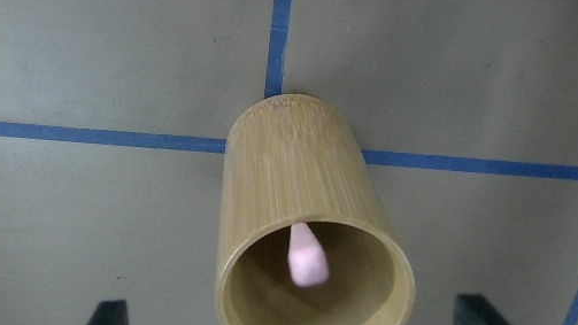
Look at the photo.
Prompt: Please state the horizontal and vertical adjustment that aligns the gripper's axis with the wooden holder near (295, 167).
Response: 9 mm to the right and 26 mm up

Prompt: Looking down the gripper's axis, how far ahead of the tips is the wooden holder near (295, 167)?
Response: 80 mm

